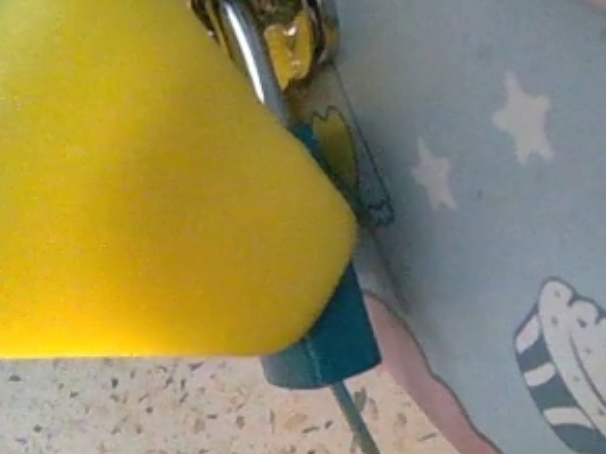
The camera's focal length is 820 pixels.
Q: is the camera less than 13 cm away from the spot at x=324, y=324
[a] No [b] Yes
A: [b]
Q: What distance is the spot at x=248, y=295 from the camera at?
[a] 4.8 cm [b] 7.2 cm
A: [b]
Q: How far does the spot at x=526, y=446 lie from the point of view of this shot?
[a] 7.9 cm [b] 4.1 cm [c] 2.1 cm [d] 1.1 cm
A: [a]
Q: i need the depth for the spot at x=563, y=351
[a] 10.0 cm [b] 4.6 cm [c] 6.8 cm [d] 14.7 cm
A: [c]
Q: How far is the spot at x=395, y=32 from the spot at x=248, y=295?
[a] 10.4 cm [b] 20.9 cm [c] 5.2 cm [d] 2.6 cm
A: [d]
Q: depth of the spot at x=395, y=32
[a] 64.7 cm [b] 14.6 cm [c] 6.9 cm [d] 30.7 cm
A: [c]
